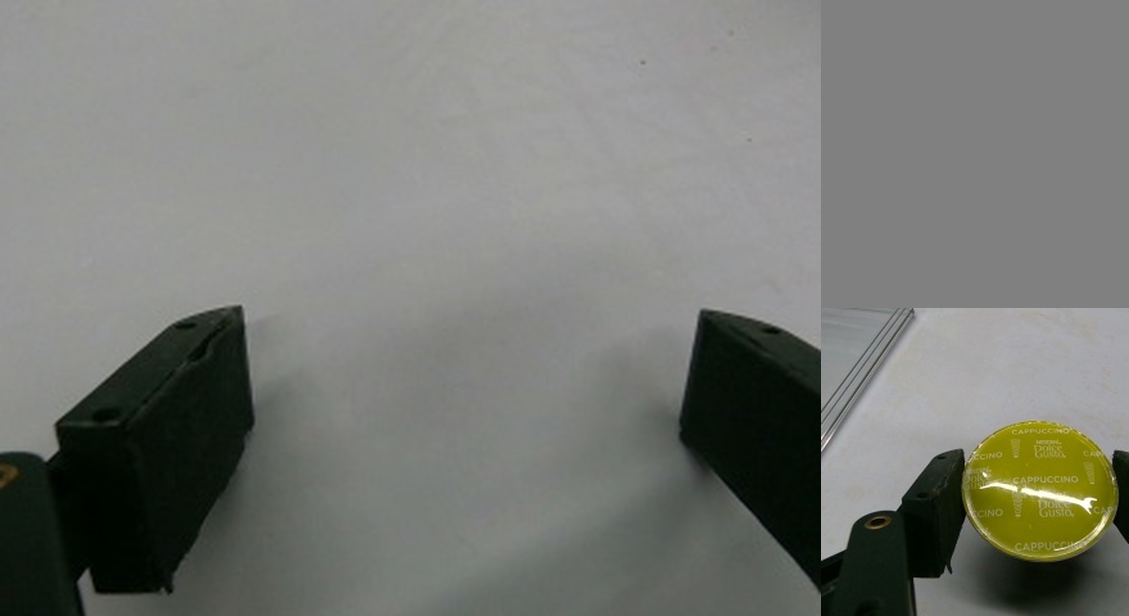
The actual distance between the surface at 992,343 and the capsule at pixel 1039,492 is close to 14.5 centimeters.
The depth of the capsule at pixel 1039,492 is 7.9 centimeters.
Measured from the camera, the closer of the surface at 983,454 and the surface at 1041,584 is the surface at 983,454.
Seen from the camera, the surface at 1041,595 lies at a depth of 10.9 centimeters.
